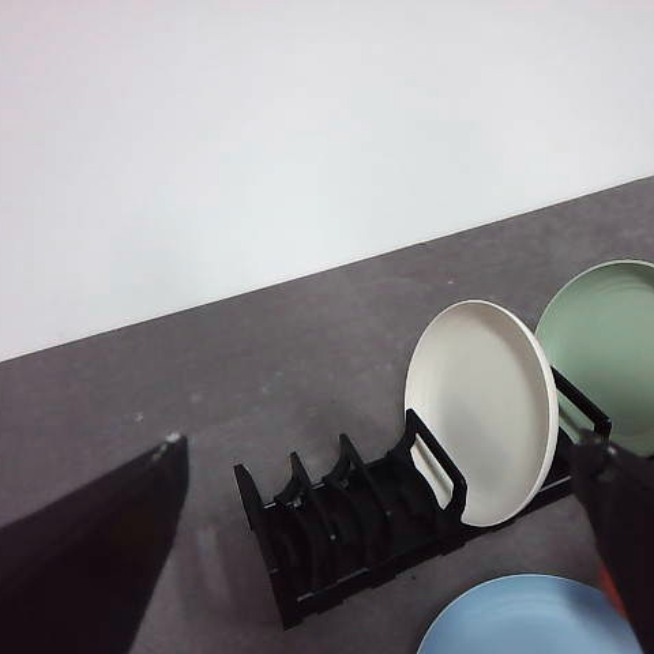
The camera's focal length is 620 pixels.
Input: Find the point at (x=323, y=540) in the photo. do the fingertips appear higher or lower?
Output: higher
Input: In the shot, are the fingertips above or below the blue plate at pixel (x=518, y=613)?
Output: above
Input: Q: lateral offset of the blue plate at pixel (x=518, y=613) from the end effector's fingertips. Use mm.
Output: 109 millimeters to the right
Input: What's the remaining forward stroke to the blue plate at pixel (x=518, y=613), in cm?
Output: 27.0 centimeters
